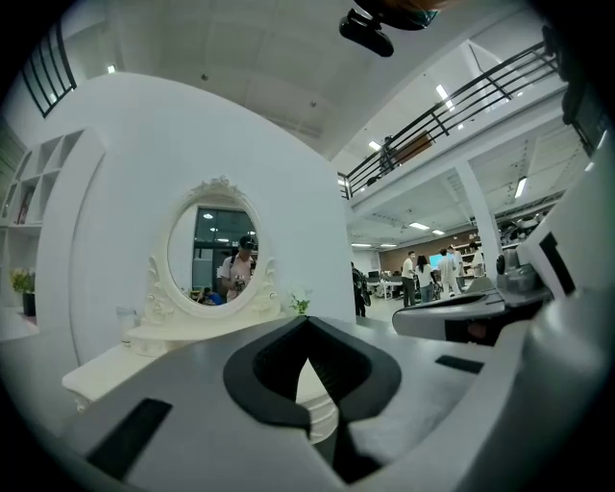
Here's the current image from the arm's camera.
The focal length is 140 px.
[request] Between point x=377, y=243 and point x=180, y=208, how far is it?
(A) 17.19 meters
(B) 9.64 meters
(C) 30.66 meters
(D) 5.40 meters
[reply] (D)
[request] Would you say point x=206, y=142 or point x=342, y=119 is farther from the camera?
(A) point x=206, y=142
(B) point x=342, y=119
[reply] (B)
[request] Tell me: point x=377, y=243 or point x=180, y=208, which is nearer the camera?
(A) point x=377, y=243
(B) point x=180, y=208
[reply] (B)
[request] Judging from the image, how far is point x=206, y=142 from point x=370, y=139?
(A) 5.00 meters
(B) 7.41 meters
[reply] (A)
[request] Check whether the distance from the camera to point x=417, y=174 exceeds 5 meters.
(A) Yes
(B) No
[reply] (B)
